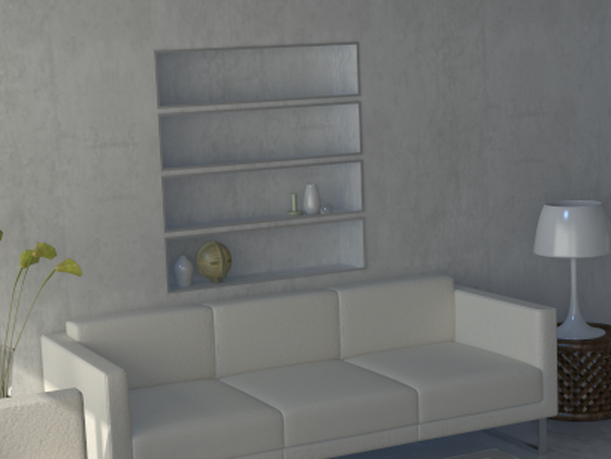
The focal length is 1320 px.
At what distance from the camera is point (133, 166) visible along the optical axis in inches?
208

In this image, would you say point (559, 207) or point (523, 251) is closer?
point (559, 207)

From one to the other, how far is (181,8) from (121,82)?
39 cm

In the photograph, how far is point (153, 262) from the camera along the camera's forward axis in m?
5.37

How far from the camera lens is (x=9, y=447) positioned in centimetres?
411

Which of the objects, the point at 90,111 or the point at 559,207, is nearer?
the point at 90,111

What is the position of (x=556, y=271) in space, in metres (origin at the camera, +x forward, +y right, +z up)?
(6.30, 1.18, -0.20)

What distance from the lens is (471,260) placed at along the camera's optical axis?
6077mm

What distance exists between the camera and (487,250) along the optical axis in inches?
241

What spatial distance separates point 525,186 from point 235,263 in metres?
1.42

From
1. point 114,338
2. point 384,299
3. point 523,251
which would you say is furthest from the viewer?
point 523,251

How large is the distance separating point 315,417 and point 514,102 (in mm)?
2019

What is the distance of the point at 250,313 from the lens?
532 cm

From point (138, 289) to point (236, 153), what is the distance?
78cm

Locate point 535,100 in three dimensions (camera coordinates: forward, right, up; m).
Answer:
(6.15, 1.05, 0.59)

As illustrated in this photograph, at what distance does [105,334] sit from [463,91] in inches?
79.2

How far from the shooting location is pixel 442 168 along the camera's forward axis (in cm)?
596

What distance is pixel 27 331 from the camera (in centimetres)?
516

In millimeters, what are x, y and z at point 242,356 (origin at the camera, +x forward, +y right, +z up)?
(5332, -254, -513)

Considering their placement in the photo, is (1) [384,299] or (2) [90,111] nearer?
(2) [90,111]

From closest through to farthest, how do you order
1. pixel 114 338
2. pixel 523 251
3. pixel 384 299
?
1. pixel 114 338
2. pixel 384 299
3. pixel 523 251

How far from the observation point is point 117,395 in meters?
4.47

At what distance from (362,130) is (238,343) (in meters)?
1.11
